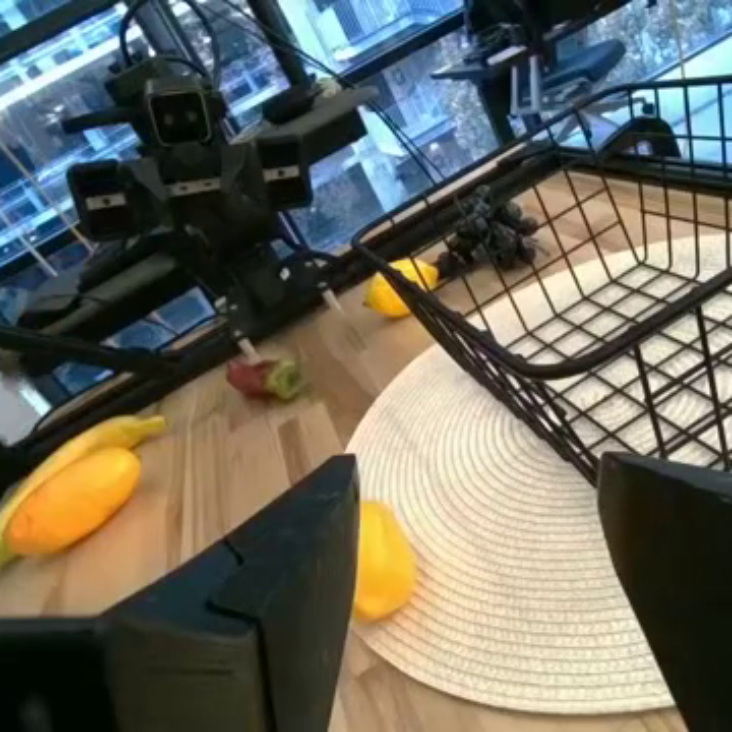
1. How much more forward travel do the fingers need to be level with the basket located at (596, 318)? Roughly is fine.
359 mm
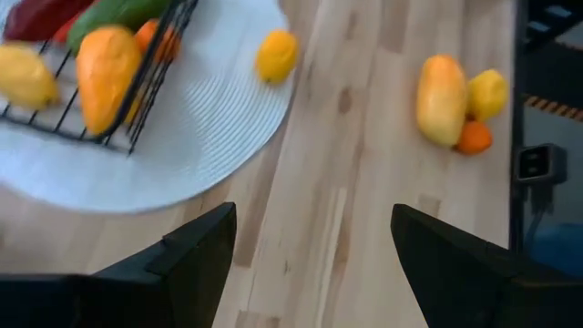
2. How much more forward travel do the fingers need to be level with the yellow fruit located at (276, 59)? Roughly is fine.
252 mm
